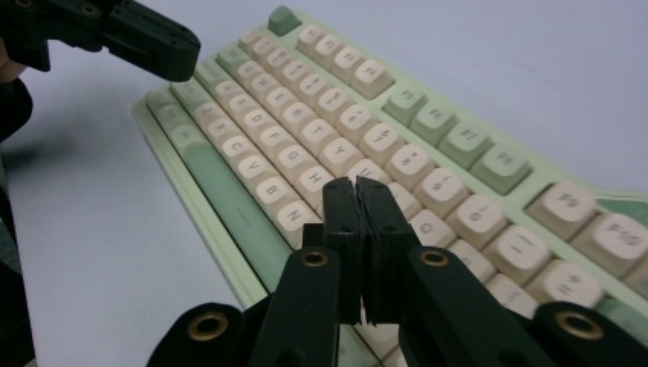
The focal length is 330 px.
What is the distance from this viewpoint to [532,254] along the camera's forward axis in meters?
0.12

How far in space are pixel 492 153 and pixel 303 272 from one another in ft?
0.37

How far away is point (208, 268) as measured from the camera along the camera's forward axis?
171 millimetres

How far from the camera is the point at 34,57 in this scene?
0.537 feet

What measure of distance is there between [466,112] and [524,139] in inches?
2.29

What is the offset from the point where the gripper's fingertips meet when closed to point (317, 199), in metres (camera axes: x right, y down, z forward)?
(-0.012, -0.001, 0.040)

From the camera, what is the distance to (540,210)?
12.9cm

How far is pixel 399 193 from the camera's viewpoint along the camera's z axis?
0.475 feet

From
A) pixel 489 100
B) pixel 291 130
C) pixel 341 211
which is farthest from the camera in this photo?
pixel 489 100

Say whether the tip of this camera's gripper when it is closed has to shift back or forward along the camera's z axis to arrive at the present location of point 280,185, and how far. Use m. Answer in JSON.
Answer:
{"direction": "forward", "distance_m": 0.047}

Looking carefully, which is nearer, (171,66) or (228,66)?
(171,66)

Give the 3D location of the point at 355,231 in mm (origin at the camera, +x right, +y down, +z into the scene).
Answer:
(7, 10, 73)

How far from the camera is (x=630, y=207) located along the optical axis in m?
0.13

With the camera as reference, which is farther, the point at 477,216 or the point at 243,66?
the point at 243,66

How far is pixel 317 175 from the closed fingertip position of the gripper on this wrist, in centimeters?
4.9

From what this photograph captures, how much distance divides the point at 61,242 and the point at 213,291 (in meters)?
0.10

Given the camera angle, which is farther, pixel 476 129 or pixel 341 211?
pixel 476 129

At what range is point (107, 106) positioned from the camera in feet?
0.86

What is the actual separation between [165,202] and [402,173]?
0.462ft

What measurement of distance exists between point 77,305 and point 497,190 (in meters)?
0.21

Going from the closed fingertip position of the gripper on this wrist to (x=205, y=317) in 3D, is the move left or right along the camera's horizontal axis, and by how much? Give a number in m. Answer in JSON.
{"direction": "left", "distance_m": 0.029}

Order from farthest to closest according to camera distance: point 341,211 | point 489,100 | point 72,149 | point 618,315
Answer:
point 72,149 → point 489,100 → point 618,315 → point 341,211

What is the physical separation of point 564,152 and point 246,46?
207mm

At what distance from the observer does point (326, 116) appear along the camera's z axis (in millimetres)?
181

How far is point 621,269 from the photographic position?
4.44 inches

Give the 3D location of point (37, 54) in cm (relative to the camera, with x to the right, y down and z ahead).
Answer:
(-14.0, -6.4, 16.2)

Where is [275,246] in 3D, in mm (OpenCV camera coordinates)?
(-20, 27, 143)
